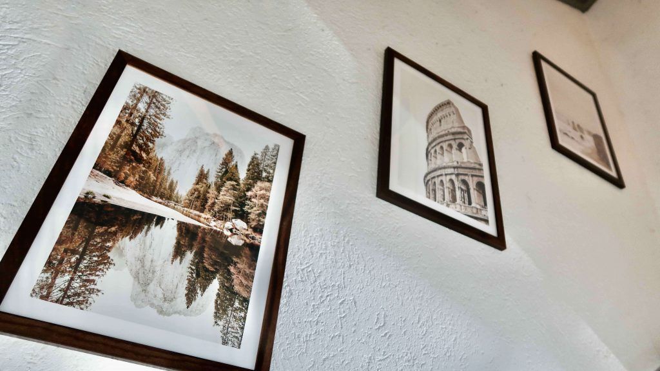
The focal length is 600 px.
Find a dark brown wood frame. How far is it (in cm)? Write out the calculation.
Position in the image: (386, 160)
Opposite edges: (386, 50), (499, 250)
Span in pixels = sqrt((499 - 386)^2 + (250 - 50)^2) = 230 px
Real span: about 43.5 cm
Distance = focal length * real span / span in pixels = 600 * 43.5 / 230 = 113.5 cm
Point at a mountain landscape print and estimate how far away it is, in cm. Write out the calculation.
Position in the image: (167, 222)
Opposite edges: (126, 319), (213, 113)
Span in pixels = sqrt((213 - 126)^2 + (319 - 113)^2) = 224 px
Real span: about 31.0 cm
Distance = focal length * real span / span in pixels = 600 * 31.0 / 224 = 83.0 cm
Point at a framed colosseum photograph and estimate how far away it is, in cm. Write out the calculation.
Position in the image: (437, 152)
Opposite edges: (388, 48), (495, 248)
Span in pixels = sqrt((495 - 388)^2 + (248 - 48)^2) = 227 px
Real span: about 45.2 cm
Distance = focal length * real span / span in pixels = 600 * 45.2 / 227 = 119.5 cm
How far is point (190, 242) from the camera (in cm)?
84.2
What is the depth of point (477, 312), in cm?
106.9
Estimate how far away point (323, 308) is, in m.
0.909
